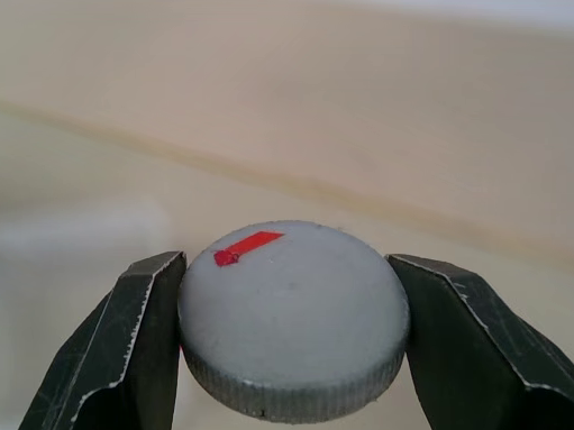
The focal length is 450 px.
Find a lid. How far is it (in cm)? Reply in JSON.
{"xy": [290, 316], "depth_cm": 8.4}
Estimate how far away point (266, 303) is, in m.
0.09
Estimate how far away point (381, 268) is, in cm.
9.4
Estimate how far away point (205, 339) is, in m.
0.08
